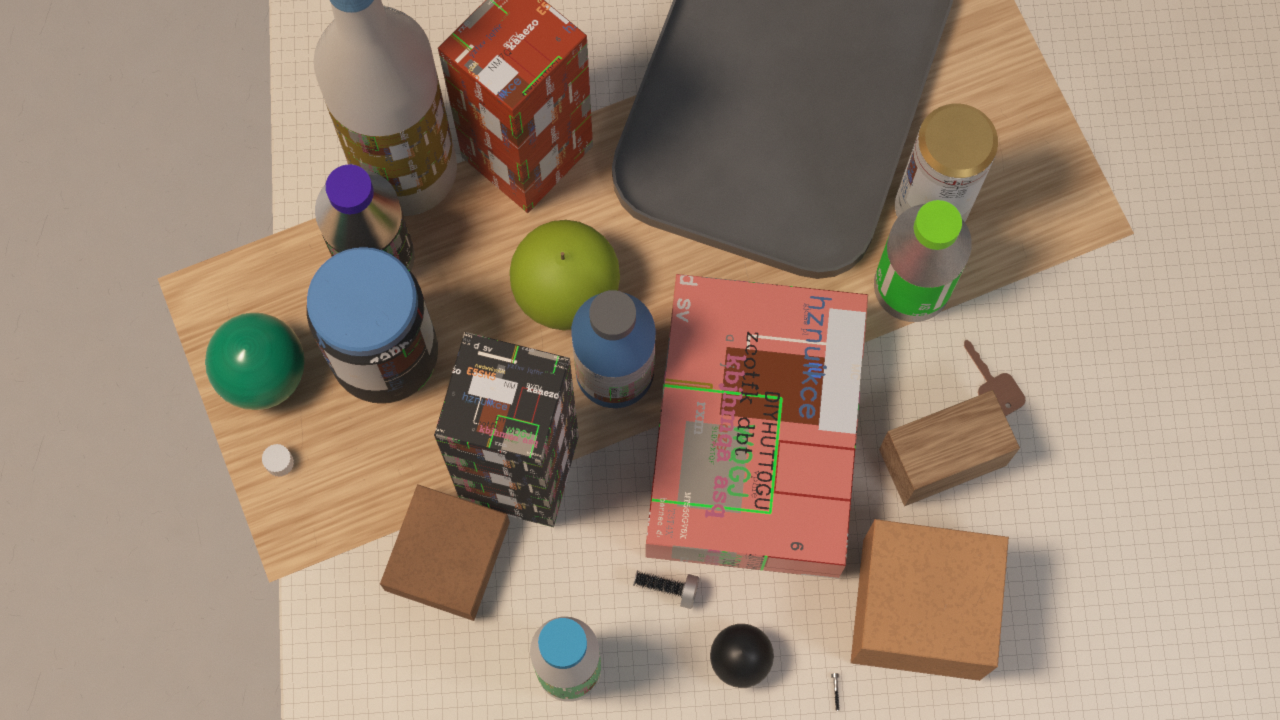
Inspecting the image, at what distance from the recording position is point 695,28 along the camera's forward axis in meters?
1.493

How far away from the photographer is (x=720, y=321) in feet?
4.525

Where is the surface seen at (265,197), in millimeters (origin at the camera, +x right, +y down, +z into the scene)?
(-455, -197, 2439)

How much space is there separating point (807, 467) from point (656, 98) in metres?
0.310

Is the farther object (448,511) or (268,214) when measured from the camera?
(268,214)

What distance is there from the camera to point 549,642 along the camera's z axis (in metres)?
1.242

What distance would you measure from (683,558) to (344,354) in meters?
0.270

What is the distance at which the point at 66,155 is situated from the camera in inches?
96.62

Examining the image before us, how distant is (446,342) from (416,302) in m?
0.122

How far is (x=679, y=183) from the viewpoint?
4.786ft

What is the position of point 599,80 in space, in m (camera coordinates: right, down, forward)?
(-0.030, -0.207, 1.485)

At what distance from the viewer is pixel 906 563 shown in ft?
4.300

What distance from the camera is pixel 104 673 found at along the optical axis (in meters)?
2.278

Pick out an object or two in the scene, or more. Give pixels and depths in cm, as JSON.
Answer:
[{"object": "ball", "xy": [254, 361], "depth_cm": 135.5}]

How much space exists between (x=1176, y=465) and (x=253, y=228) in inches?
52.99

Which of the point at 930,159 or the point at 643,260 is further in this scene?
the point at 643,260

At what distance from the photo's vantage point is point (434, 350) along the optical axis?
1.399 m

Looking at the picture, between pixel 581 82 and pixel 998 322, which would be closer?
pixel 581 82
